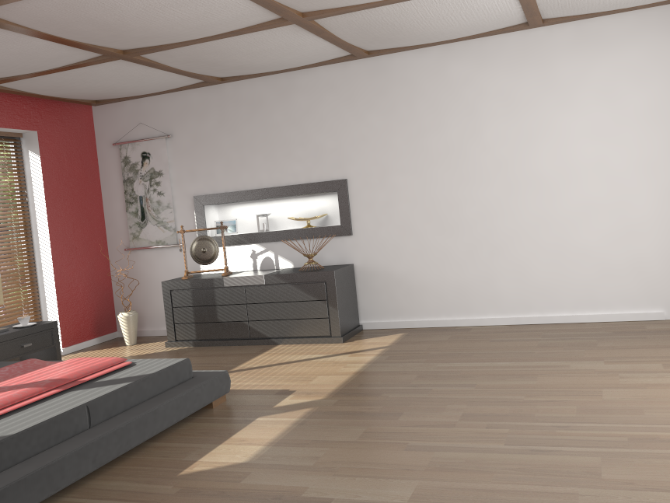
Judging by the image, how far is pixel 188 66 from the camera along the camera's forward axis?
17.8 feet

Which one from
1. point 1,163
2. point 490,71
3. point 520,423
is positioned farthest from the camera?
point 1,163

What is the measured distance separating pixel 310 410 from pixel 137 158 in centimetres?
398

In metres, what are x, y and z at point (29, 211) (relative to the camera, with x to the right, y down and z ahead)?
(-2.88, -0.38, 6.48)

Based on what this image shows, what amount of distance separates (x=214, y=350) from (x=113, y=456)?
2.72 metres

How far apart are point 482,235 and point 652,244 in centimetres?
131

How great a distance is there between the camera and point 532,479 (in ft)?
8.89

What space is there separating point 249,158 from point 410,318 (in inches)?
83.9

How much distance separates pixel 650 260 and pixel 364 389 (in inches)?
105

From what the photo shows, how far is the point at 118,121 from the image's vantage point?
6.99m

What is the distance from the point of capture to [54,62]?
4.90m

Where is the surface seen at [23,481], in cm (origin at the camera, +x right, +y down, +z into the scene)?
(-124, 92, 277)

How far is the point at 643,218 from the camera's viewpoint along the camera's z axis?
17.6 ft

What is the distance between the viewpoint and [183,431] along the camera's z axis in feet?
12.4

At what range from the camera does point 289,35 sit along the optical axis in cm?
482

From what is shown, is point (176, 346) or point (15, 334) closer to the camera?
point (15, 334)

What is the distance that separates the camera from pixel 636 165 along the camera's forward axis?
5.36 metres

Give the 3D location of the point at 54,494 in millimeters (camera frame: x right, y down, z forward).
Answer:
(-1230, 1064, 3055)

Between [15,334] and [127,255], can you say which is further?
[127,255]

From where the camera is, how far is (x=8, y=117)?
6.06 m

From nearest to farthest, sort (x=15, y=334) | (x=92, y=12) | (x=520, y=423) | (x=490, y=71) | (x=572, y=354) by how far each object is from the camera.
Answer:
(x=520, y=423)
(x=92, y=12)
(x=572, y=354)
(x=15, y=334)
(x=490, y=71)

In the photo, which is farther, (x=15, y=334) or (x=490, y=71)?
(x=490, y=71)

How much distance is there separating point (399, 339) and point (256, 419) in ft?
6.75
